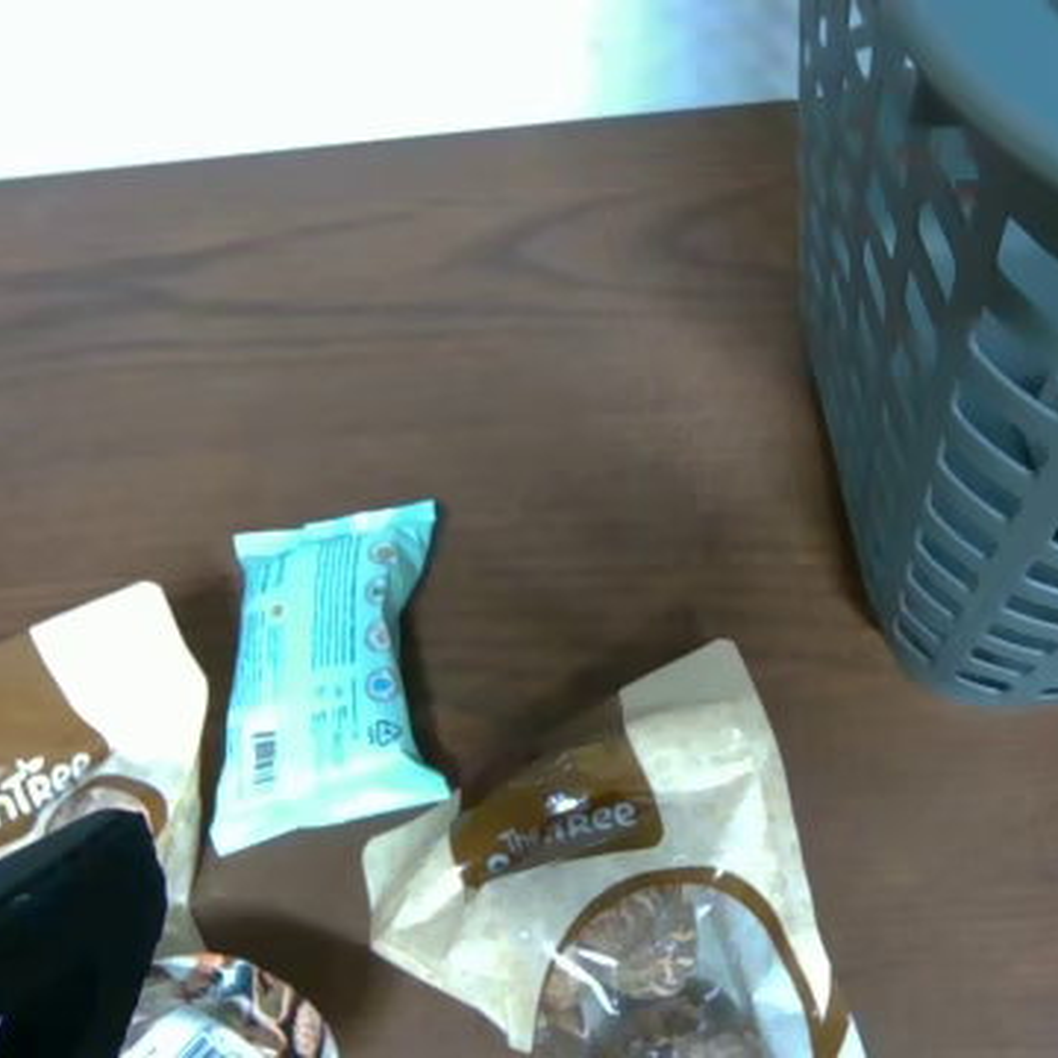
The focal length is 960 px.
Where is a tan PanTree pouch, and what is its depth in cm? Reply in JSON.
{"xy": [592, 894], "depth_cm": 29.4}
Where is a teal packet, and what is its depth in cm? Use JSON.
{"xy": [324, 765], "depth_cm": 33.5}
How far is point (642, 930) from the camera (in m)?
0.29
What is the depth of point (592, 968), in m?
0.29
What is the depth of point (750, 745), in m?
0.31
